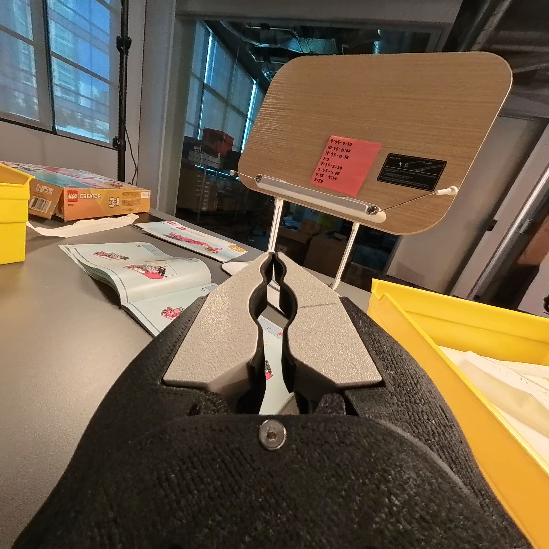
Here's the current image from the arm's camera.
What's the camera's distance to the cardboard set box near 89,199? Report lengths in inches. The camera is 18.0 in from the cardboard set box near 89,199.
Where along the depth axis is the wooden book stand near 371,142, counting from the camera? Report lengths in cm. 32.5 cm or so.
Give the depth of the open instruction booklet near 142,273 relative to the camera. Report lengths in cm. That's 28.2 cm.
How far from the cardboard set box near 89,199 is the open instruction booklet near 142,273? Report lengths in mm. The distance is about 308 mm.
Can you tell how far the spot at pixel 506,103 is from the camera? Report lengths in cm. Somewhere near 275.4 cm.
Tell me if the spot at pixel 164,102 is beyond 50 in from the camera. Yep
